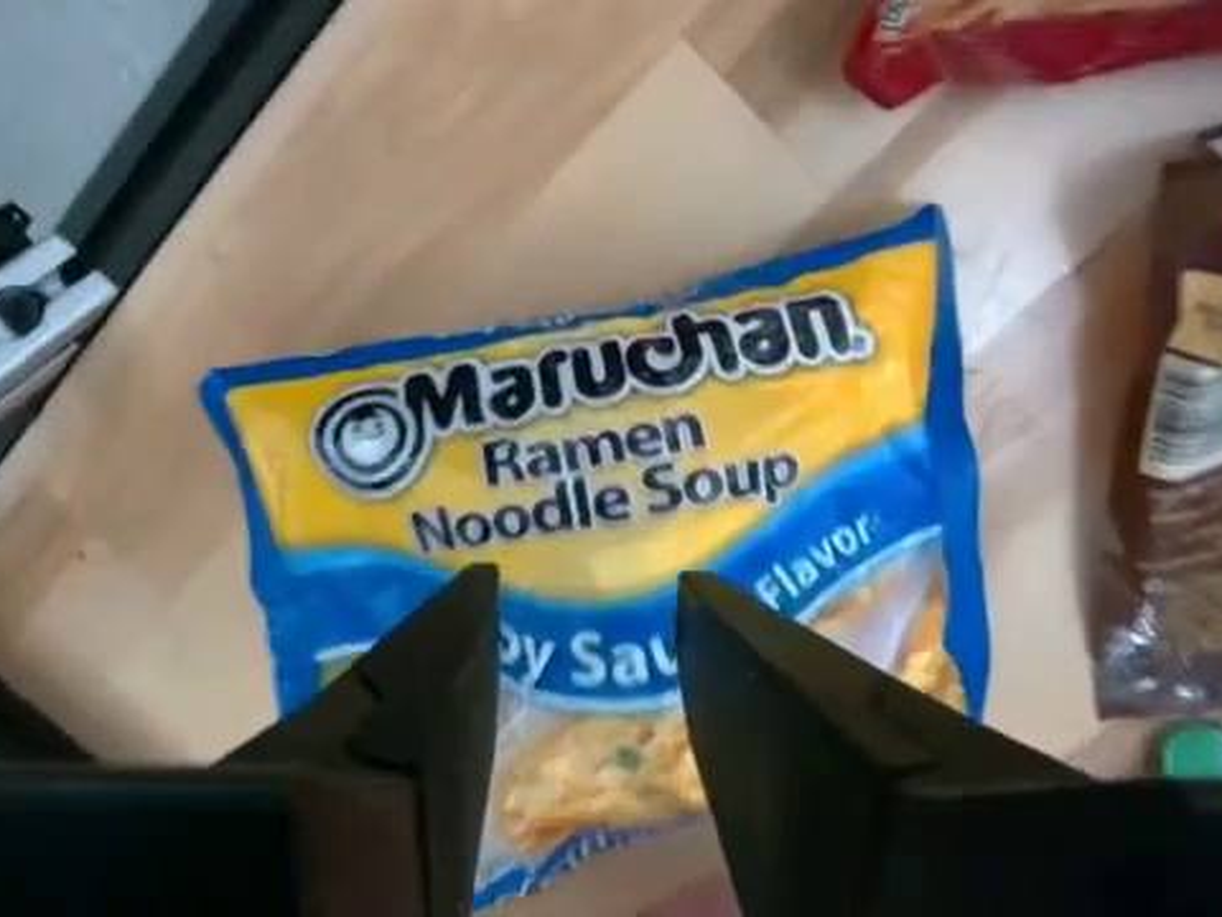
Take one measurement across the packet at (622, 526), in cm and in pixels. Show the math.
True span ≈ 9.3 cm
Edges: (575, 320), (689, 817)
Span in the image = √((689 − 575)² + (817 − 320)²) = 510 px
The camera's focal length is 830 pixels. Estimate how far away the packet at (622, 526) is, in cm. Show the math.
Distance = focal length × true span ÷ span in the image = 830 × 9.3 ÷ 510 = 15.1 cm
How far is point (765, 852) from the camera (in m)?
0.077
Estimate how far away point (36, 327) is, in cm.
18.6
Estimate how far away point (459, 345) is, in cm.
15.6
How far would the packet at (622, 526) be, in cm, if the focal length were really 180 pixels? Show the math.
Distance = focal length × true span ÷ span in the image = 180 × 9.3 ÷ 510 = 3.3 cm
